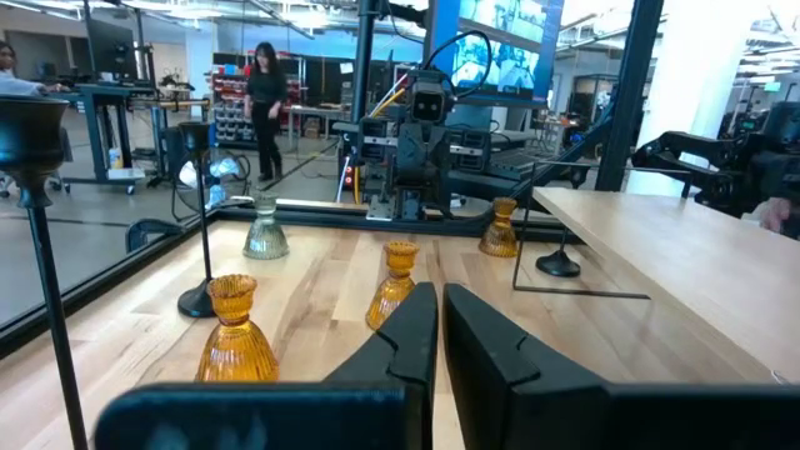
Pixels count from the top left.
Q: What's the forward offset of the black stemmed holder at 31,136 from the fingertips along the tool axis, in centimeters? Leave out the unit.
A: 8.3
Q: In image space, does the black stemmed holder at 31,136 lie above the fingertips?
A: yes
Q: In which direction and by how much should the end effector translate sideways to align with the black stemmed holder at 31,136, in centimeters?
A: 17.4 to the left
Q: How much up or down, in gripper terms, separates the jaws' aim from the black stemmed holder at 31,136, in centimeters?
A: 3.3 up
